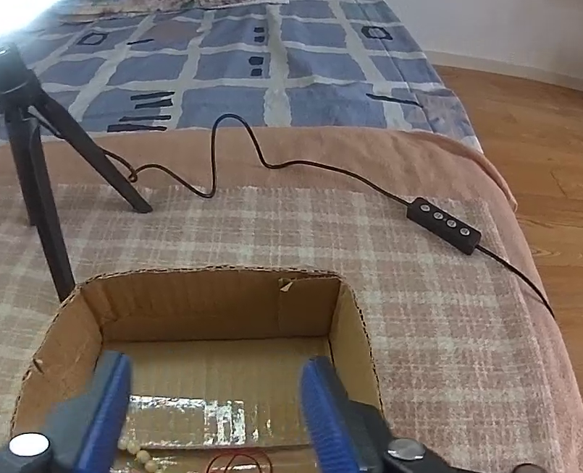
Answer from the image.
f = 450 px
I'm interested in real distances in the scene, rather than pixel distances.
what is distance between the spot at (408,150) and the spot at (72,64)

60.0 cm.

For the log: distance between the spot at (563,440) and the spot at (106,75)?

75.7 cm.

How far back from the lens is the spot at (53,139)?

48.1 cm.

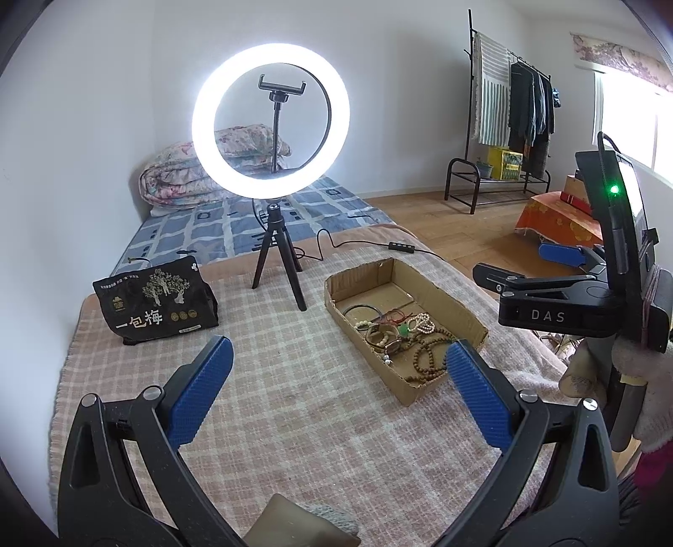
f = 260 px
what is distance between the spot at (415,62) and the spot at (298,339)

211.5 cm.

For the log: distance between the spot at (475,166) and the spot at (222,112)?

175.2 cm.

How far back from the lens is the spot at (475,166)?

161.0 cm.

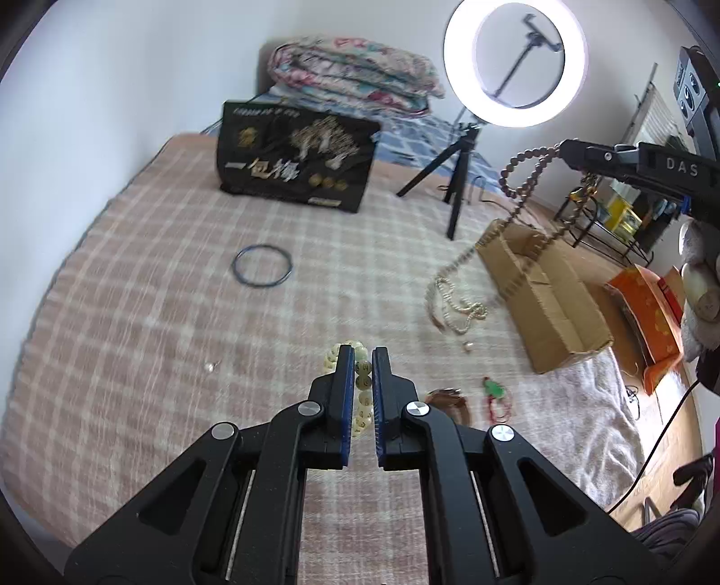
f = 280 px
what is distance between the spot at (339,249) and the spot at (567,412)

39.0 cm.

For the log: distance between the spot at (365,476) and the spot at (324,209)?

35.9 cm.

How far back from the lens is the spot at (365,476)?

19.1 cm.

